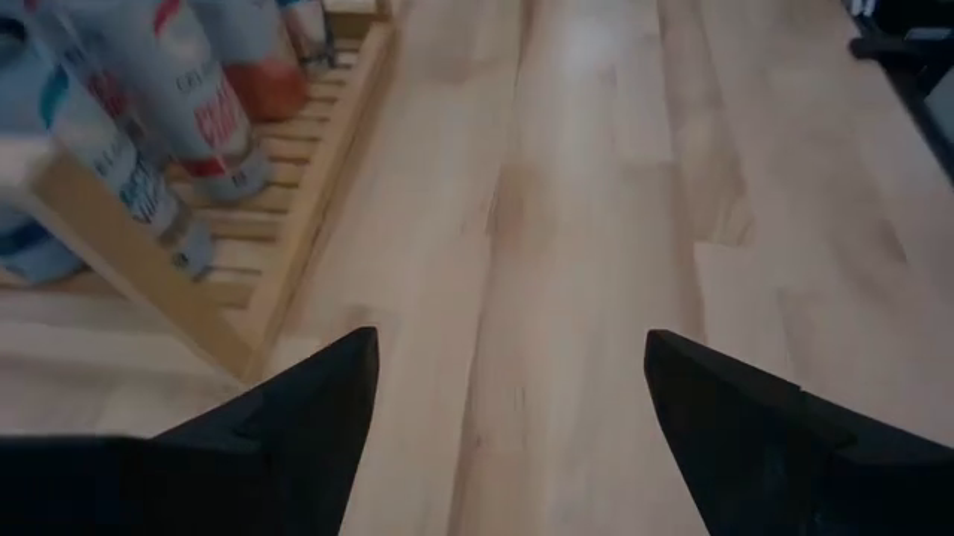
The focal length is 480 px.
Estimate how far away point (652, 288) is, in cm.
31.2
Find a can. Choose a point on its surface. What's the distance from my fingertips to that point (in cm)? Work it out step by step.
Where the fingertips would meet: at (525, 357), depth ≈ 11.0 cm
Can: at (151, 32), depth ≈ 25.2 cm
Forward = object depth − fingertip depth = 25.2 − 11.0 = 14.2 cm
Right of the fingertips ≈ -18.4 cm
Down from the fingertips ≈ -14.6 cm
Distance = √(forward² + right² + down²) = √(14.2² + (-18.4)² + (-14.6)²) = 27.4 cm
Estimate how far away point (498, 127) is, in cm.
40.7
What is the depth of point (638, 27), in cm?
49.7
